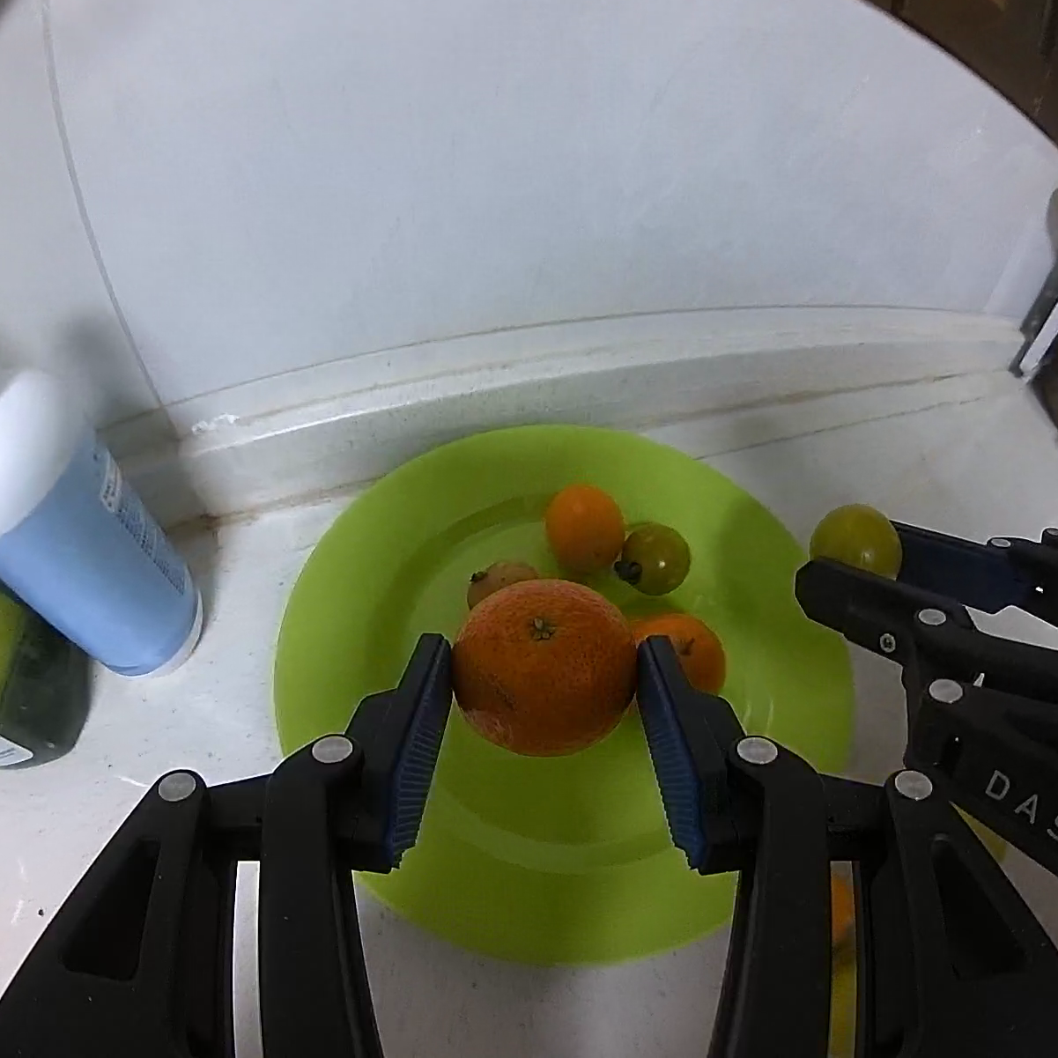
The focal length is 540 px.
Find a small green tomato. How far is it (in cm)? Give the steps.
Location: (654, 558)
Endpoints: (642, 593), (668, 526)
Apparent size = √((668 − 642)² + (593 − 526)²) = 72 px
Physical size ≈ 2.9 cm
Depth = focal length × physical size / apparent size = 540 × 2.9 / 72 = 21.8 cm
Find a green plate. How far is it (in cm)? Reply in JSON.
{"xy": [550, 881], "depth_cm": 14.5}
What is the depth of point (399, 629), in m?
0.201
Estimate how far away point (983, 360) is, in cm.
37.9
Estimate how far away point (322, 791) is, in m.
0.067
